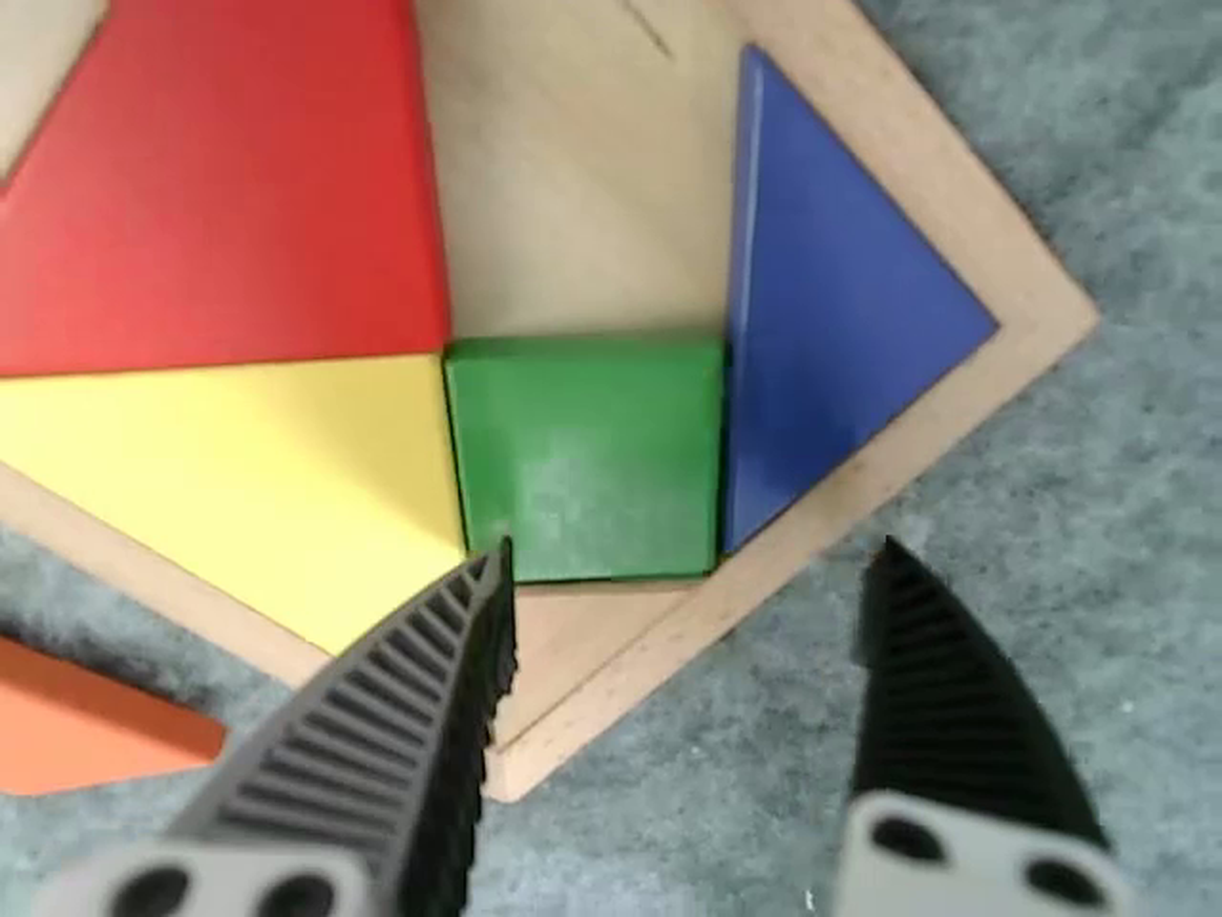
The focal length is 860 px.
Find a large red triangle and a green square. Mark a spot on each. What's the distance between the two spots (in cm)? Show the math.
Large red triangle: at (218, 199), depth ~ 10.1 cm
Green square: at (587, 438), depth ~ 11.7 cm
Gap across the image ~ 5.1 cm
Depth gap = 11.7 - 10.1 = 1.6 cm
Total distance = sqrt(gap across the image**2 + depth gap**2) = sqrt(5.1**2 + 1.6**2) = 5.3 cm
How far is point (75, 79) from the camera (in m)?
0.094
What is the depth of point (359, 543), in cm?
12.5
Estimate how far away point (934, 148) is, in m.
0.104
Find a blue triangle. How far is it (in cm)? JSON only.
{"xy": [850, 316], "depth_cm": 11.4}
